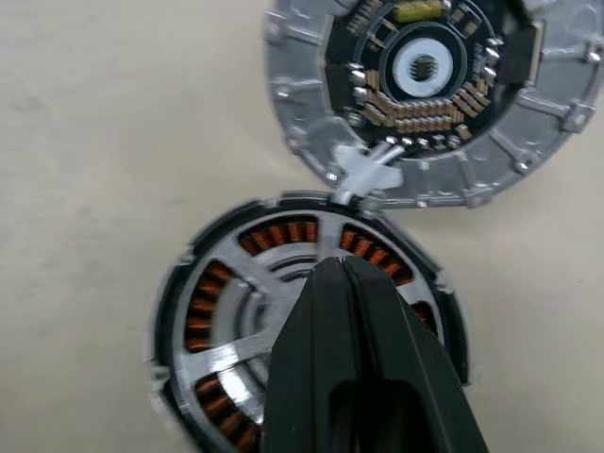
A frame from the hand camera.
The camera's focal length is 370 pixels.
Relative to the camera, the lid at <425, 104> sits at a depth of 5 inches.
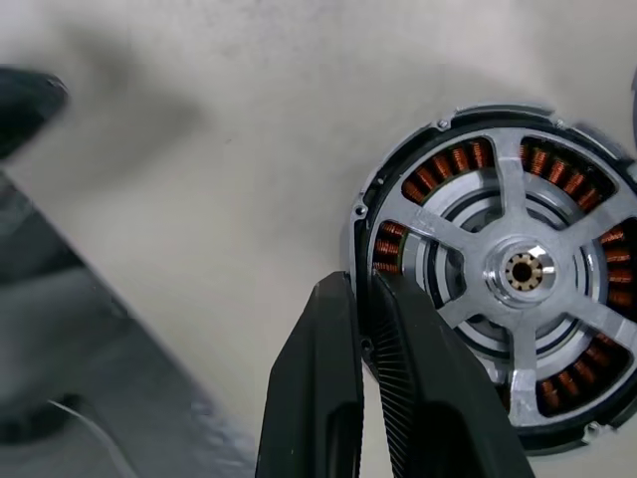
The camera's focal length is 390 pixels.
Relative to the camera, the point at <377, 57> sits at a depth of 6 inches.
